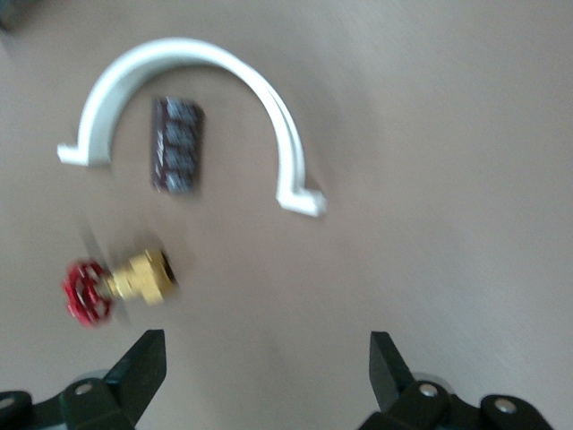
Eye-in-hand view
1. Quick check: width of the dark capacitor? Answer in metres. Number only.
0.034
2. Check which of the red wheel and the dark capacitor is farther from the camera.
red wheel
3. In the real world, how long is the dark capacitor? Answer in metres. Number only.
0.062
